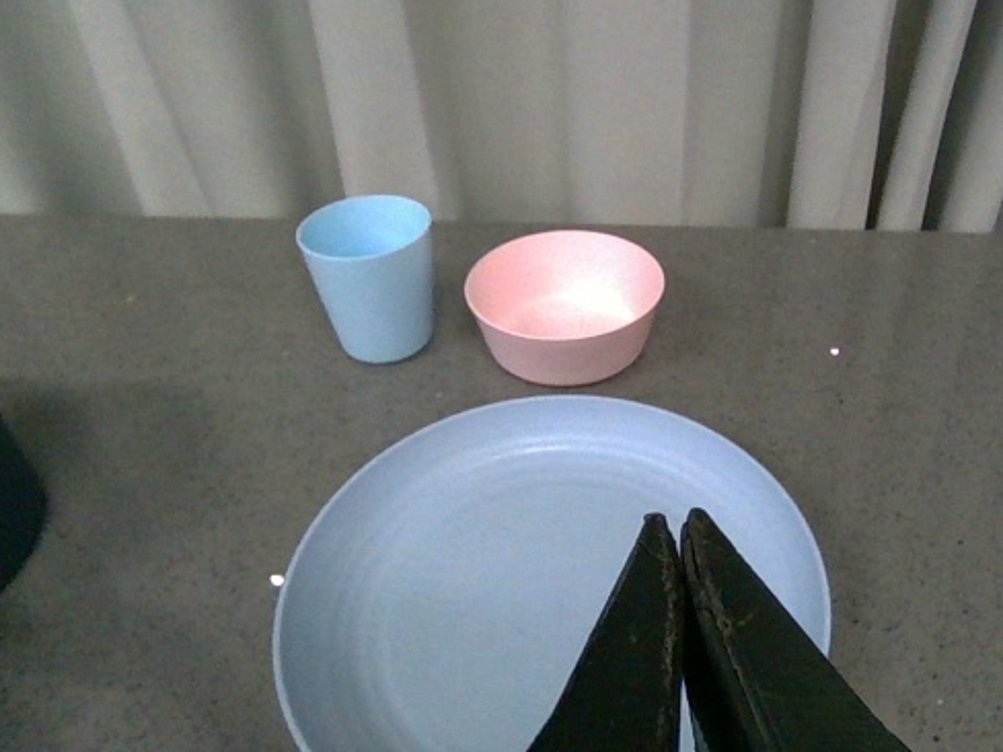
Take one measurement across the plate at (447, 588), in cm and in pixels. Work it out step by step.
Actual span ≈ 22.3 cm
Edge pixels: (283, 712), (764, 469)
Span in the image = √((764 − 283)² + (712 − 469)²) = 539 px
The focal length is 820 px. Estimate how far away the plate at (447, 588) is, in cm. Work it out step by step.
Distance from the camera = focal length × actual span ÷ span in the image = 820 × 22.3 ÷ 539 = 33.9 cm
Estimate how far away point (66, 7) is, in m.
0.584
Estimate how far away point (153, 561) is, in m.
0.384
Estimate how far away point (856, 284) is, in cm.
58.0
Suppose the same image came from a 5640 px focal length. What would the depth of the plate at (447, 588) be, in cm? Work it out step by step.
Distance from the camera = focal length × actual span ÷ span in the image = 5640 × 22.3 ÷ 539 = 233.3 cm
